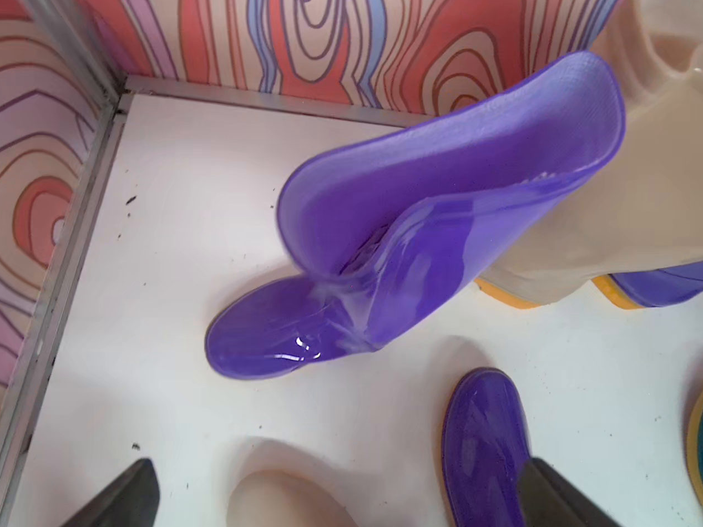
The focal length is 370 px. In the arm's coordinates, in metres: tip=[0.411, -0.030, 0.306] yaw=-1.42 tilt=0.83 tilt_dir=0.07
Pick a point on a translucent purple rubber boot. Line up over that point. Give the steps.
Translucent purple rubber boot: at (485, 427)
Where the gripper would land: (313, 436)
Offset right in the picture ≈ 0.155 m
Offset up in the picture ≈ 0.008 m
Picture right, in the arm's axes = (cos(yaw), sin(yaw)) = (cos(-1.42), sin(-1.42)) = (0.150, -0.989)
Picture up, in the arm's axes = (-sin(yaw), cos(yaw)) = (0.989, 0.150)
Move = offset right × picture right + offset up × picture up = 0.155 × (0.150, -0.989) + 0.008 × (0.989, 0.150) = (0.031, -0.152) m
Goal = tip + move = (0.411, -0.030) + (0.031, -0.152) = (0.442, -0.182) m
Length of the move = √(0.031² + (-0.152)²) = 0.155 m
Lined up before the move (within 0.02 m)? 0.155 ≥ 0.02, so no
